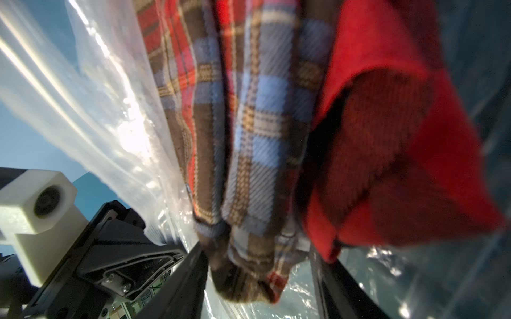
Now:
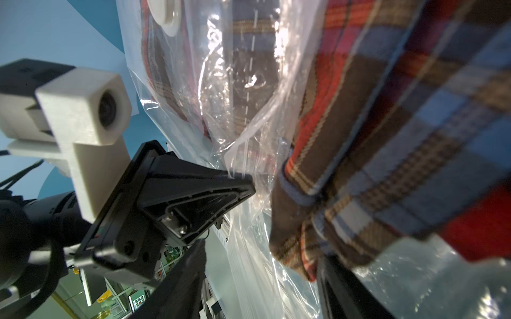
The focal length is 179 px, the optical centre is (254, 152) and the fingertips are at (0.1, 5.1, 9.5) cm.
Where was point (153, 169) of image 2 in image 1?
[99, 236]
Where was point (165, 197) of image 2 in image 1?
[102, 265]
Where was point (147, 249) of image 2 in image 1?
[86, 310]
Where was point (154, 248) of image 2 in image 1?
[94, 308]
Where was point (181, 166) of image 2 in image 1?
[124, 231]
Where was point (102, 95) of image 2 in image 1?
[40, 194]
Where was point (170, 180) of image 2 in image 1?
[111, 246]
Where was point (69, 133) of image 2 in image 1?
[11, 228]
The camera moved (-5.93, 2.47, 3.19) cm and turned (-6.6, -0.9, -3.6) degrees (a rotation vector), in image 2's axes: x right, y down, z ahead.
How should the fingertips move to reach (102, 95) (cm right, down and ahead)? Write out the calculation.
Match in image 1: (40, 194)
Lens distortion: small, but non-square pixels can throw off triangulation
Estimated depth ~ 9.0 cm
Right of the camera ~ -7.6 cm
Down from the camera ~ -2.7 cm
Offset = (right, down, depth) - fingertips = (-7.6, -2.7, 9.0) - (0.1, 5.1, 9.5) = (-7.7, -7.8, -0.5) cm
Between the fingers? no
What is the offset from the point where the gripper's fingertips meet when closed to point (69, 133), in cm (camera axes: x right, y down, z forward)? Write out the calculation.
Match in image 1: (11, 228)
Lens distortion: small, but non-square pixels can throw off triangulation
Estimated depth ~ 8.7 cm
Right of the camera = (x - centre x) * depth / focal length = (69 - 254) * 8.7 / 179 = -9.0 cm
Down from the camera = (y - centre y) * depth / focal length = (133 - 152) * 8.7 / 179 = -0.9 cm
Offset = (right, down, depth) - fingertips = (-9.0, -0.9, 8.7) - (0.1, 5.1, 9.5) = (-9.1, -6.0, -0.8) cm
Between the fingers? no
